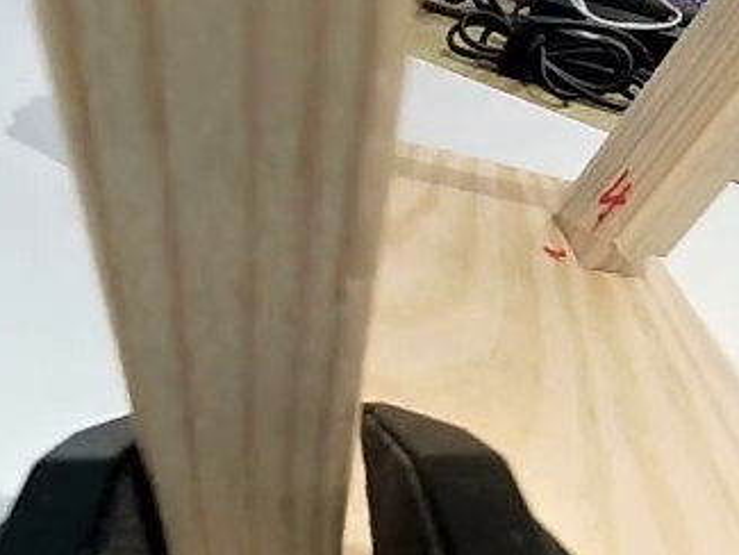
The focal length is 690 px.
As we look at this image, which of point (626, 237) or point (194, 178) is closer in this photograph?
point (194, 178)

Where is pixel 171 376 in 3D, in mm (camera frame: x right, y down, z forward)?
(-18, 9, 61)

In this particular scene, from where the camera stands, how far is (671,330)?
22.1 centimetres

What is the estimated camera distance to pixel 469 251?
23.1cm

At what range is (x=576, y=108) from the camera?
0.500m

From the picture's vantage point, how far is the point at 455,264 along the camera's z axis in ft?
0.723

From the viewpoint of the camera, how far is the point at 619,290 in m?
0.238

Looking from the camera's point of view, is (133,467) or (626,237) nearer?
(133,467)

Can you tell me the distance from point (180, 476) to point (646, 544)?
0.335 feet

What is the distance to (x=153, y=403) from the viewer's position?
63 mm

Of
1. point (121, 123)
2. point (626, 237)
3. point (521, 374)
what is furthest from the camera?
point (626, 237)

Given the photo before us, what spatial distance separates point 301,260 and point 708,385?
17.0cm

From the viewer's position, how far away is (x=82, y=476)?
0.222 feet

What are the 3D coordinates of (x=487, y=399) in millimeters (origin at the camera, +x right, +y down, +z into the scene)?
(26, 28, 158)

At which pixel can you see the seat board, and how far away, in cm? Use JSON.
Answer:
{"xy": [567, 362], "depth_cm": 18.4}

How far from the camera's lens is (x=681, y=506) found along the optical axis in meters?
0.146
